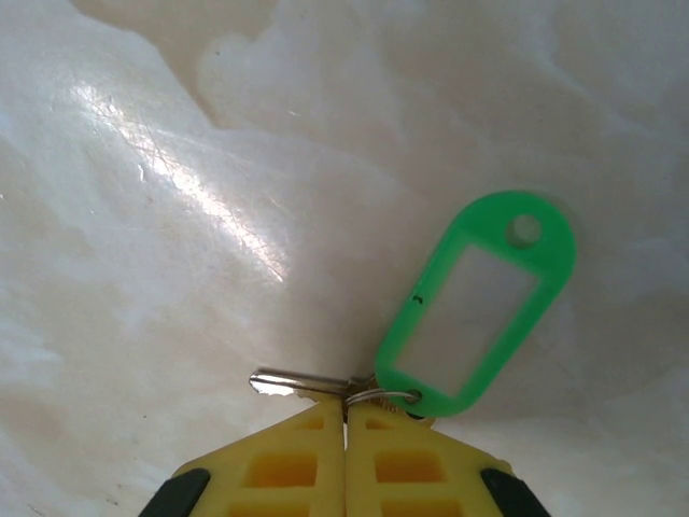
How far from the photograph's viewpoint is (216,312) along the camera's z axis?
3.53 inches

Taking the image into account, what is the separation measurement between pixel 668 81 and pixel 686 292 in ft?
0.122

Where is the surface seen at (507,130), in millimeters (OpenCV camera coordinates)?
(26, -21, 66)

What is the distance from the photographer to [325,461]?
67 millimetres

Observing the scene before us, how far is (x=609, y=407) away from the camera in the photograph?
8.8cm

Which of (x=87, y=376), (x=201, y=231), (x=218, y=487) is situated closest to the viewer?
(x=218, y=487)

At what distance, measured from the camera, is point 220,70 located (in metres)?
0.068

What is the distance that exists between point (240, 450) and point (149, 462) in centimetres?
6.3

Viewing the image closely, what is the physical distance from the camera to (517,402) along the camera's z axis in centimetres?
9.0

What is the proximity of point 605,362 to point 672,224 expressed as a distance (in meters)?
0.030

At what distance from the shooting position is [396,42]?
0.206 feet

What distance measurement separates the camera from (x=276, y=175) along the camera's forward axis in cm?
7.4

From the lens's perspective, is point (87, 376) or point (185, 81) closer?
point (185, 81)

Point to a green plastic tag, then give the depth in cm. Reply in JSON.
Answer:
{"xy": [479, 307], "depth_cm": 8.0}

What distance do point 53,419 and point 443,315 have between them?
0.107 m

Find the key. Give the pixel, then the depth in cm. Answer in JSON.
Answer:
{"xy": [293, 381], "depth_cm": 9.5}

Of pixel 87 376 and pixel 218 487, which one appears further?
pixel 87 376

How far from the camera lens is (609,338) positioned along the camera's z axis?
0.081m

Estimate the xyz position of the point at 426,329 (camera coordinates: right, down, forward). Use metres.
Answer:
(0.016, 0.013, 0.084)
